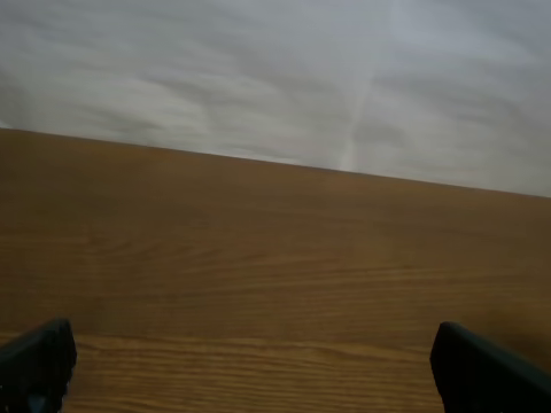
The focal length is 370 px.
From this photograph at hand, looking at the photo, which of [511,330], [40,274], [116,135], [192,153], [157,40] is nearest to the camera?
[40,274]

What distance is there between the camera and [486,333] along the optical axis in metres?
0.39

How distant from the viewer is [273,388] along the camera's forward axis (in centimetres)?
28.0

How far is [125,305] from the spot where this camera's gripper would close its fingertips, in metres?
0.26

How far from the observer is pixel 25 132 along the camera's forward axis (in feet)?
1.71

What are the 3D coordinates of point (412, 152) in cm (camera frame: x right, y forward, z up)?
(24.1, 67.3, 9.6)

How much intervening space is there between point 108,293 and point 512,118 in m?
0.69

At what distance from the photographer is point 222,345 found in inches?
11.86

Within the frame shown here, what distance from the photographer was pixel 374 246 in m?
0.48

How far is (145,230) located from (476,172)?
61.1 cm

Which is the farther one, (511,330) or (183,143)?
(183,143)

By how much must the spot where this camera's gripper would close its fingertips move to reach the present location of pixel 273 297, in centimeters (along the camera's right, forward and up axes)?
(0.4, 26.6, -5.3)

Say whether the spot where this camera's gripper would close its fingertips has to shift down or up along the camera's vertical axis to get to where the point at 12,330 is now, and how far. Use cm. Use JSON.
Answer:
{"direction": "down", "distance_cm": 5.9}

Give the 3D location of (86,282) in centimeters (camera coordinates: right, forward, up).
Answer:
(-17.2, 32.5, -6.9)

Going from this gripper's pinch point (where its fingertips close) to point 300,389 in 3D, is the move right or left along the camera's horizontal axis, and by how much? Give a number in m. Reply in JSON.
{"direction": "right", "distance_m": 0.025}

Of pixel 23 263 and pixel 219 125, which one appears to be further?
pixel 219 125

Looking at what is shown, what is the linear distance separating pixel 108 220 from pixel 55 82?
222 mm

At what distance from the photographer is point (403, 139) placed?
0.66 meters

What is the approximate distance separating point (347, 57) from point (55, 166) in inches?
16.93

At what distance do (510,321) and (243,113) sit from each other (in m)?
0.43

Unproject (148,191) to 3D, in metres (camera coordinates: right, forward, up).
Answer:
(-0.168, 0.482, 0.020)

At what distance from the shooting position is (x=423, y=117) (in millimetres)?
637

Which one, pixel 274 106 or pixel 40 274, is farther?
pixel 274 106

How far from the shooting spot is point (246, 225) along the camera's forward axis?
0.46 m

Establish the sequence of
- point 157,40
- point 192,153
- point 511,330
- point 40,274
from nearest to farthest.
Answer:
point 40,274, point 511,330, point 157,40, point 192,153

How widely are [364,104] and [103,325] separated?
496 millimetres

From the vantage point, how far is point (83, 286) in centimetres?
32.0
